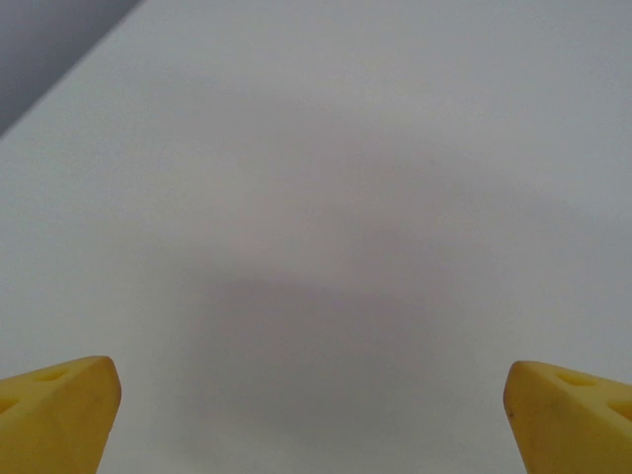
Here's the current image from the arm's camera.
Of point (36, 47) and point (357, 438), the more remote from the camera is point (36, 47).
Of point (39, 175) and point (267, 383), the more remote from the camera is point (39, 175).
Of point (417, 329) and point (525, 381), the more remote from the camera is point (417, 329).
From the lens, point (44, 381) is about 8 cm away.
The distance separating point (357, 438) and point (417, 329) is roughly 5 cm.
The 3D distance between point (44, 381) and point (525, 381) comes to 10 cm.
